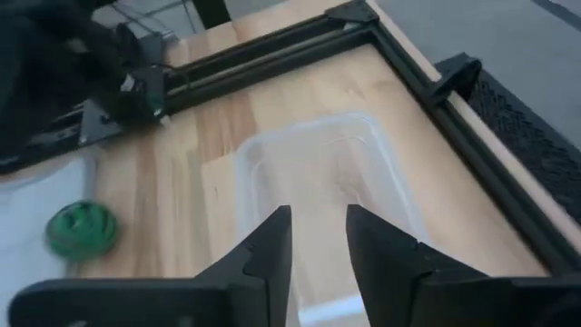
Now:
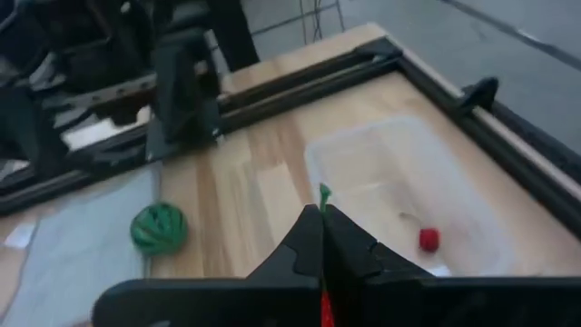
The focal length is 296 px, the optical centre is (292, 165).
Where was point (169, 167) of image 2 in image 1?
[109, 150]
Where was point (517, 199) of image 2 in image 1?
[481, 210]
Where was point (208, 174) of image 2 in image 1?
[149, 162]
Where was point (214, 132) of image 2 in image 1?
[156, 113]
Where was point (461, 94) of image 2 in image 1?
[437, 77]
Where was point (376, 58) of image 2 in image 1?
[347, 26]
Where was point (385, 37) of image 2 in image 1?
[363, 0]
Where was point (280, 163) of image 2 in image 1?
[228, 152]
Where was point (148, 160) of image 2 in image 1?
[81, 144]
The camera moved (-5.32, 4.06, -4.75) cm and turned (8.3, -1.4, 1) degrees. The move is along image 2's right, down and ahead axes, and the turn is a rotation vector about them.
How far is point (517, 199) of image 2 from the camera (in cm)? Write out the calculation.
In image 1: (481, 210)
Lens distortion: small
With the camera's turn undone = (481, 210) rotated by (-8.3, 1.4, -1) degrees = (499, 253)
Disparity in y = 253 − 199 = 54 px
Pixels from centre = 253 − 165 = 88 px
Depth = (focal length × move down − pixels from centre × move ahead) ÷ disparity = (296 × 4.06 − 88 × (-4.75)) ÷ 54 = (1201.76 − (-418)) ÷ 54 = 1619.76 ÷ 54 = 30.0 cm
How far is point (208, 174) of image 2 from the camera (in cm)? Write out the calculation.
In image 1: (149, 162)
Lens distortion: small
With the camera's turn undone = (149, 162) rotated by (-8.3, 1.4, -1) degrees = (157, 207)
Disparity in x = 157 − 208 = -51 px
Pixels from centre = 157 − 292 = -135 px
Depth = (focal length × move right − pixels from centre × move ahead) ÷ disparity = (296 × (-5.32) − (-135) × (-4.75)) ÷ (-51) = (-1574.72 − 641.25) ÷ (-51) = -2215.97 ÷ (-51) = 43.5 cm
